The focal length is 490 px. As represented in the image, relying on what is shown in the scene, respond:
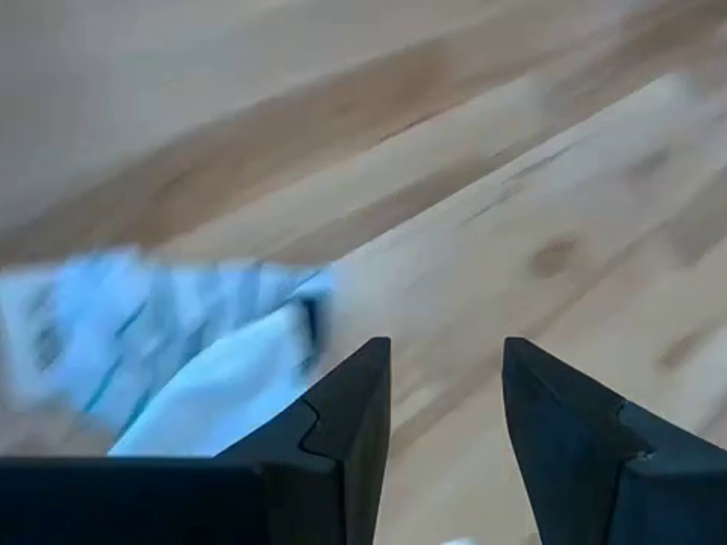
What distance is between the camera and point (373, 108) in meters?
0.273

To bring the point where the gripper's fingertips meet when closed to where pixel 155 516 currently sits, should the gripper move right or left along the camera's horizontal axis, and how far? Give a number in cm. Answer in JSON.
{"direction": "left", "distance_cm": 3.5}

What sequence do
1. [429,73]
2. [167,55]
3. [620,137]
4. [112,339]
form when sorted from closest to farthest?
[112,339], [167,55], [429,73], [620,137]

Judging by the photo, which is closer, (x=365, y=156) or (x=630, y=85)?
(x=365, y=156)

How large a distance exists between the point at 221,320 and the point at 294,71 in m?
0.136

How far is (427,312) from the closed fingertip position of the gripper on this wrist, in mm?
157

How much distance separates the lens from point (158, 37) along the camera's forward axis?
241 mm

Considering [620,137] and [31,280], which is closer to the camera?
[31,280]

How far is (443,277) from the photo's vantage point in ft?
0.886

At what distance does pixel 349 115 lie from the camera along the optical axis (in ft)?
0.876

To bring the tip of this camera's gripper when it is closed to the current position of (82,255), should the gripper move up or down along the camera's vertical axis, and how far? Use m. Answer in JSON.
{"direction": "up", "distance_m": 0.027}

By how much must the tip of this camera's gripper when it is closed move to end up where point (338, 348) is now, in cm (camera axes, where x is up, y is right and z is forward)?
(-1.8, -3.2, 13.8)

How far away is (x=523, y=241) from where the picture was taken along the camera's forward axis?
292 millimetres

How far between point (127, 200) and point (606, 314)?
0.279 m

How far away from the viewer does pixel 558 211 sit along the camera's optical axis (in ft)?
0.999

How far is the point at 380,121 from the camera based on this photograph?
0.273 metres

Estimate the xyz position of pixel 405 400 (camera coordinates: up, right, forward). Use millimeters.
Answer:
(-66, 22, 252)

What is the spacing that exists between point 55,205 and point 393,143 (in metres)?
0.162

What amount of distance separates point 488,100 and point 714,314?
23.1cm

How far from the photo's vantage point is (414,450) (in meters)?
0.249

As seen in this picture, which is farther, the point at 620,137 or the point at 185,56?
the point at 620,137

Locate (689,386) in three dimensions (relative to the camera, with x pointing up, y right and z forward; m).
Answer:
(-0.080, 0.227, 0.319)

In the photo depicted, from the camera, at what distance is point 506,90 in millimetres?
306

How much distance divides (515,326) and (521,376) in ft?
0.664

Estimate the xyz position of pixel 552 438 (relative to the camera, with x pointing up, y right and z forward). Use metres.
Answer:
(-0.027, 0.030, 0.076)

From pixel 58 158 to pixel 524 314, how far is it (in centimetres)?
24.5

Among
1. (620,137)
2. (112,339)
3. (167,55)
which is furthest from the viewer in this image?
(620,137)
